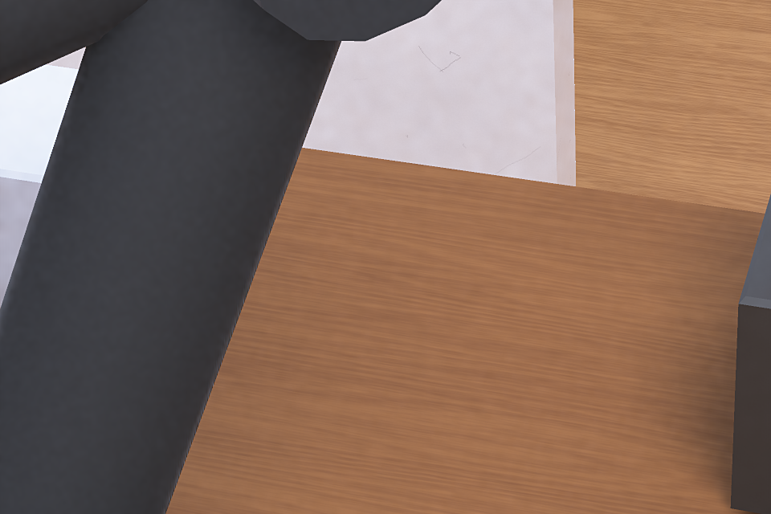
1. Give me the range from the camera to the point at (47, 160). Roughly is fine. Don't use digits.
Ninety-seven centimetres
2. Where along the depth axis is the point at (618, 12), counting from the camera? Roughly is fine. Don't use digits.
Two hundred thirty-two centimetres
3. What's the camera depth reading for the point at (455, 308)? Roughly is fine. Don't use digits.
One hundred three centimetres
